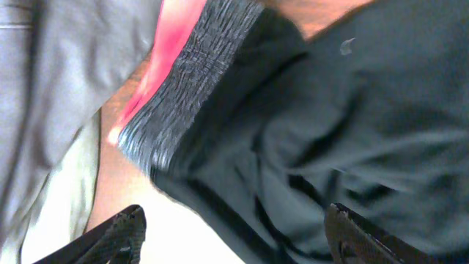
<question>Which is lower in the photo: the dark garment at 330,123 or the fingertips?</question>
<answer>the fingertips</answer>
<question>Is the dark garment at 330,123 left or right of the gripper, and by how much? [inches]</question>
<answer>3.1 in to the right</answer>
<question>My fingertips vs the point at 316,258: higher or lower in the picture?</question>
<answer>higher</answer>
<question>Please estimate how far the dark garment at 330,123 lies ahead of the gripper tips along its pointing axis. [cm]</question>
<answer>about 10.9 cm</answer>
